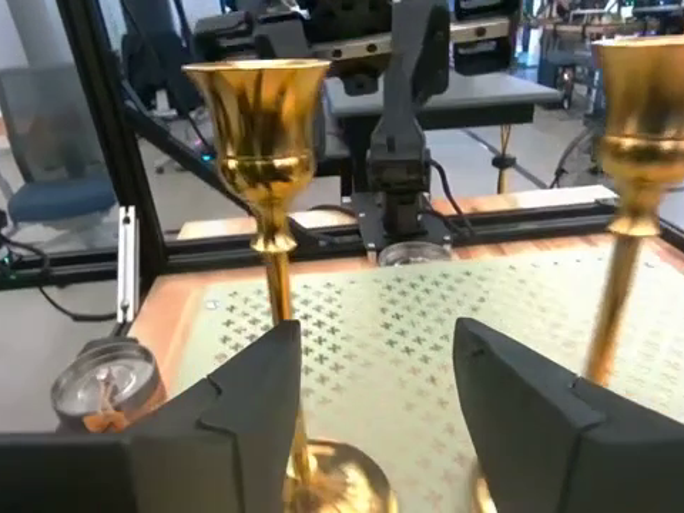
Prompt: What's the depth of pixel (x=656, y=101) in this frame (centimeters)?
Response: It's roughly 9.8 cm from the lens.

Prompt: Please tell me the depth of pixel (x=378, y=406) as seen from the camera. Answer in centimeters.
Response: That's 42.7 cm.

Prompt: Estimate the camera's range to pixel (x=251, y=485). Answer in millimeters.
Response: Close to 65 mm.

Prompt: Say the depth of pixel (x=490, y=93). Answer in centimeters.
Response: Approximately 95.2 cm.

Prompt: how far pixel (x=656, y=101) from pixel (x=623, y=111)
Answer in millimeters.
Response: Around 6 mm.

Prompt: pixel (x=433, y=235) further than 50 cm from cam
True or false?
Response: True.

